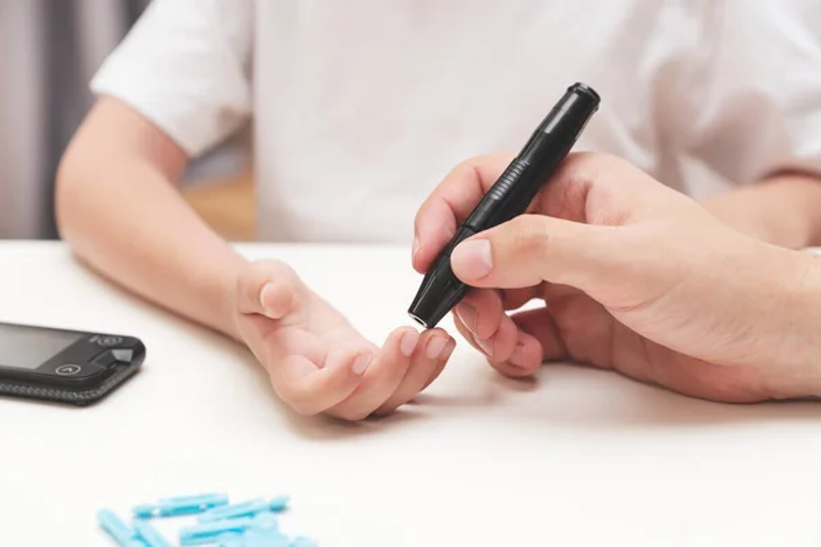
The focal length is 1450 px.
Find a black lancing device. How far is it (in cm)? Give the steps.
Pixel: (506, 198)
Edge pixels: (413, 319), (591, 89)
Apparent size = sqrt((591 - 413)^2 + (319 - 89)^2) = 291 px
Real size ≈ 11.0 cm
Depth = focal length * real size / apparent size = 1450 * 11.0 / 291 = 54.8 cm
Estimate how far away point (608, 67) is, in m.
0.758
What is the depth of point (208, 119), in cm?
79.2
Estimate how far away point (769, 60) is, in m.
0.737
